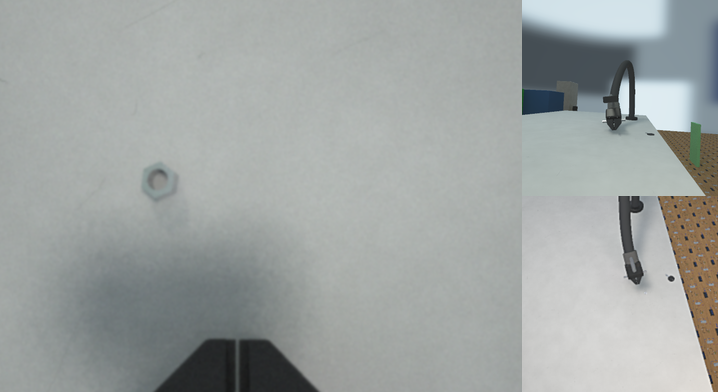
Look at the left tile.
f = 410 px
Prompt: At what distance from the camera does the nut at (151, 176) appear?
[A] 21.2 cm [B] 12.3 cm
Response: [B] 12.3 cm

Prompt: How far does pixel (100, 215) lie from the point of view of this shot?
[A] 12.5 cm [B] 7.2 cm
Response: [A] 12.5 cm

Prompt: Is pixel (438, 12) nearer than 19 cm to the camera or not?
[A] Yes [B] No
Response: [A] Yes

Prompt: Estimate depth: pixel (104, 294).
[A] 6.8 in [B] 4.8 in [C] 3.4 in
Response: [B] 4.8 in

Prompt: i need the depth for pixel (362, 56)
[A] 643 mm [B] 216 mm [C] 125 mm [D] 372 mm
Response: [C] 125 mm

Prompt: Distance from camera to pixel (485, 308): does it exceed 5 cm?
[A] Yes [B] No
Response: [A] Yes

